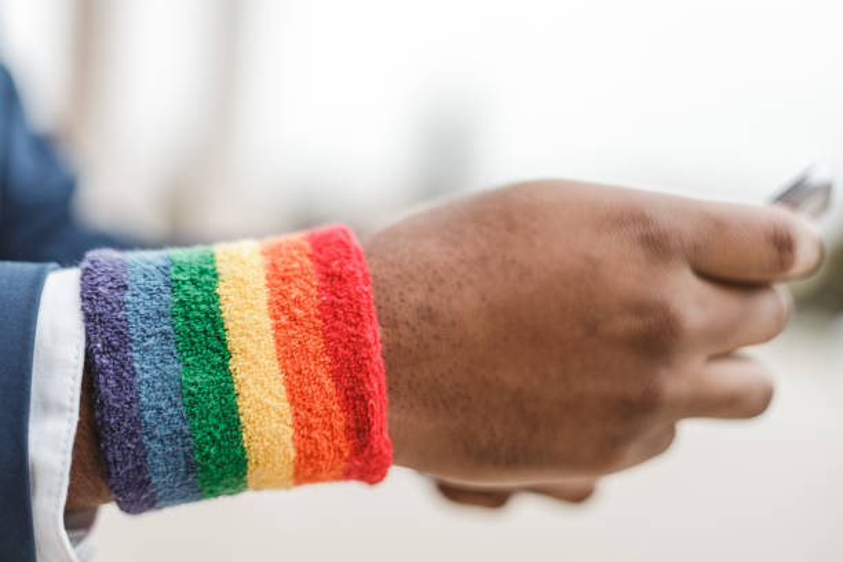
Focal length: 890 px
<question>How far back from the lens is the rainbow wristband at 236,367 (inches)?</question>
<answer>Maybe 9.4 inches.</answer>
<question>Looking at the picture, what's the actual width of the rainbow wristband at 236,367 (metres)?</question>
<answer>Somewhere near 0.078 metres.</answer>
